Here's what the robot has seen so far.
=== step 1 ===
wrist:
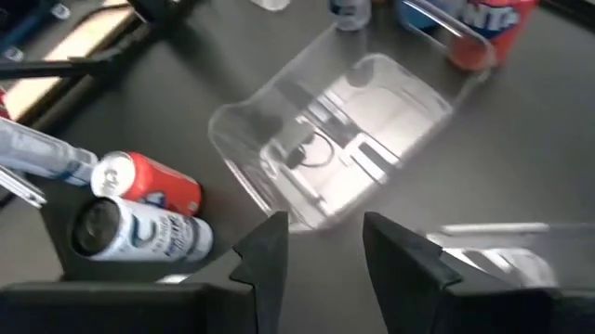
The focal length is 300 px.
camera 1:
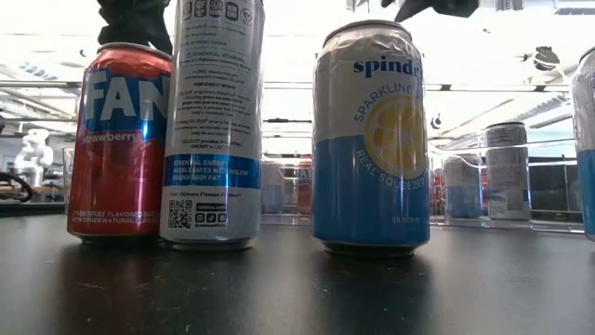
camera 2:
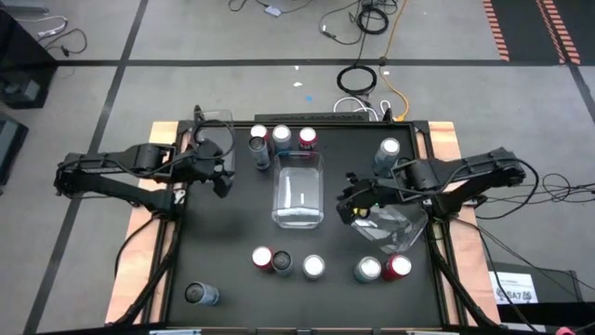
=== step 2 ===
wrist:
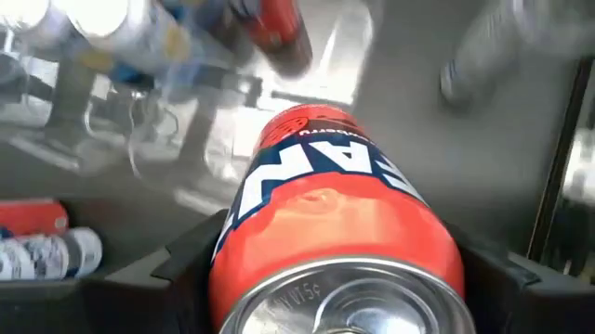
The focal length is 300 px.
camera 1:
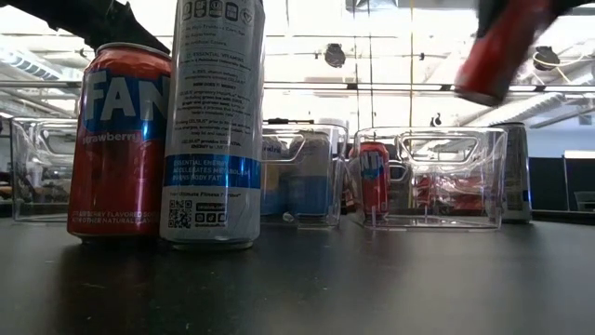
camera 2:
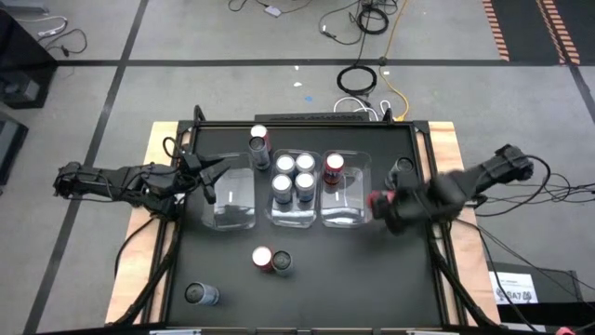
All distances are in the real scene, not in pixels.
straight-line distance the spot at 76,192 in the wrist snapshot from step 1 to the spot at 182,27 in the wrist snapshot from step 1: 33.8 cm.
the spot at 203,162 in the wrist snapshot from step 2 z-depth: 35.8 cm.
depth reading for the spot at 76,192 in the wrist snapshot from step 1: 49.3 cm.
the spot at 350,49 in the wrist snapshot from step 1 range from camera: 43.0 cm.
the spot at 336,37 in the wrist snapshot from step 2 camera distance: 33.4 cm.
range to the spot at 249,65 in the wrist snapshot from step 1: 47.1 cm.
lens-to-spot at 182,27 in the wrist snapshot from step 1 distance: 54.0 cm.
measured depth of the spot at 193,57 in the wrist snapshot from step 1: 51.1 cm.
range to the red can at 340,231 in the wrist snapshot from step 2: 6.4 cm.
